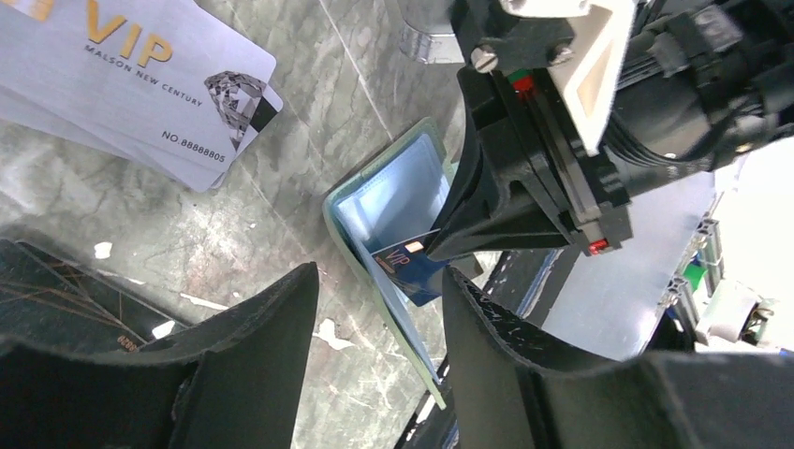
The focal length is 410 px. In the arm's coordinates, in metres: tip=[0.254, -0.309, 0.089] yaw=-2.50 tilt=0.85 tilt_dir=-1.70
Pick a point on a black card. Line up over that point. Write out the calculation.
Black card: pixel (51, 315)
Going straight down, the gripper lands at: (289, 222)
Gap right in the image ≈ -0.100 m
Gap up in the image ≈ -0.017 m
Image right, in the arm's axes = (cos(yaw), sin(yaw)) = (cos(-2.50), sin(-2.50)) = (-0.801, -0.598)
Image up, in the arm's axes = (-sin(yaw), cos(yaw)) = (0.598, -0.801)
Move = gap right × image right + gap up × image up = -0.100 × (-0.801, -0.598) + (-0.017) × (0.598, -0.801) = (0.070, 0.073) m
Target = tip + move = (0.254, -0.309) + (0.070, 0.073) = (0.324, -0.236) m
Distance to move = √(0.070² + 0.073²) = 0.101 m
Lined up before moving (within 0.02 m)? 0.101 ≥ 0.02, so no
